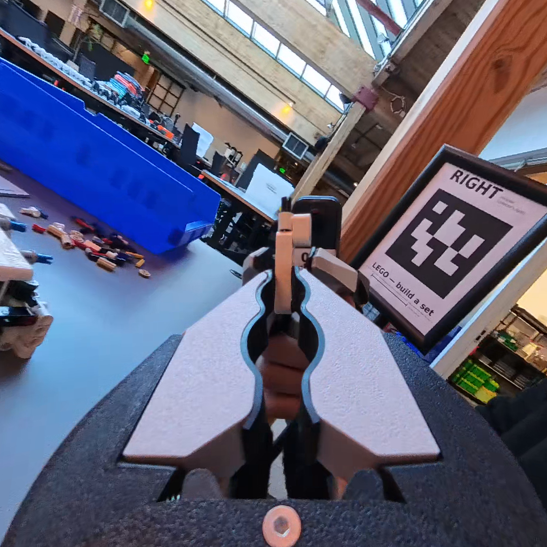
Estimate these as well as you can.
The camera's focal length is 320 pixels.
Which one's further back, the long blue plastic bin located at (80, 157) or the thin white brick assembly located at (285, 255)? The long blue plastic bin
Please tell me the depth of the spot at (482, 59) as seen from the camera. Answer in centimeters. 73.3 centimeters
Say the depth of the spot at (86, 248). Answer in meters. 0.347 meters
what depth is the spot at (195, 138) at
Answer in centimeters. 343.1 centimeters
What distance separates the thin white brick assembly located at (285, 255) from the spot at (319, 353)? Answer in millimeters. 62 millimeters
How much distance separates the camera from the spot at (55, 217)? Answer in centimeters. 37.5 centimeters
